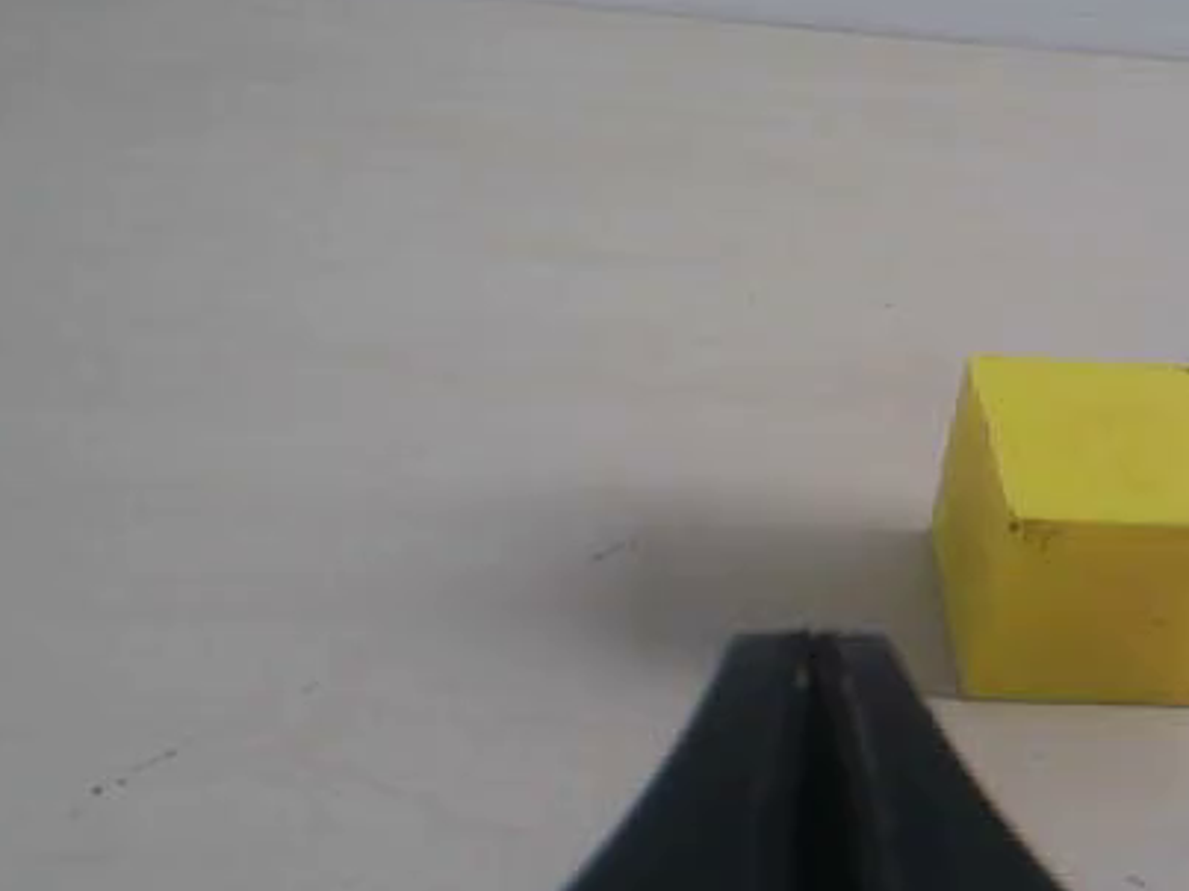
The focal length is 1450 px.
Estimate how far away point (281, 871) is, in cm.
29.5
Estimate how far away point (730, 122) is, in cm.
58.8
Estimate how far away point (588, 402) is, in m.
0.428
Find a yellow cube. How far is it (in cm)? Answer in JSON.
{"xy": [1099, 532], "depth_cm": 31.9}
